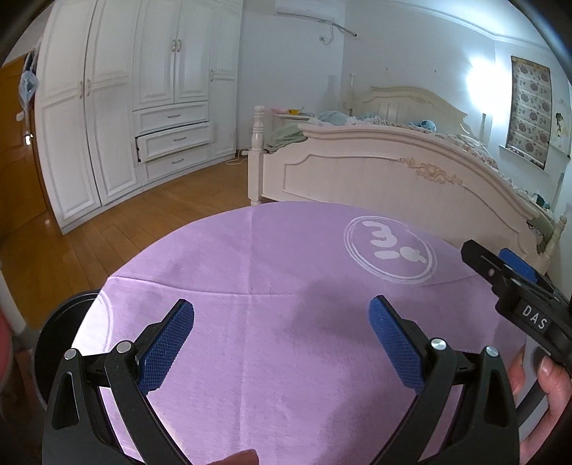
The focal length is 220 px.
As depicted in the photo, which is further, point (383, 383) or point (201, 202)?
point (201, 202)

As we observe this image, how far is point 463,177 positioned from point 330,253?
0.931 meters

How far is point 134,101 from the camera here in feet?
4.202

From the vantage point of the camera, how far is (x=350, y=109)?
8.529 ft

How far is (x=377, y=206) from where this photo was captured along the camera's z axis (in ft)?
3.449

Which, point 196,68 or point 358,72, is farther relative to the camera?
point 358,72

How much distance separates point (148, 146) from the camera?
1.574m

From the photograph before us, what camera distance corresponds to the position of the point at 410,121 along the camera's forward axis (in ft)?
7.244

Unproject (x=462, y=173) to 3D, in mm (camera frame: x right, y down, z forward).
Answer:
(827, -297, 721)

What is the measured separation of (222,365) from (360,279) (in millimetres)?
184

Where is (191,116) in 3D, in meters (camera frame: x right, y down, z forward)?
(-0.926, -1.256, 1.882)

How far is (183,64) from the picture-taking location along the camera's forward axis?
58.26 inches

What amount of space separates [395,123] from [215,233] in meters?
2.739

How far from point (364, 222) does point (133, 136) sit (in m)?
1.976

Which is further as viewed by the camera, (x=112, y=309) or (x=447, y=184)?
(x=447, y=184)

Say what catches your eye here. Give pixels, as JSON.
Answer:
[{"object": "bin", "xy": [61, 322]}]

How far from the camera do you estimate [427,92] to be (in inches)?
73.42

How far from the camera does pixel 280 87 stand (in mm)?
2378
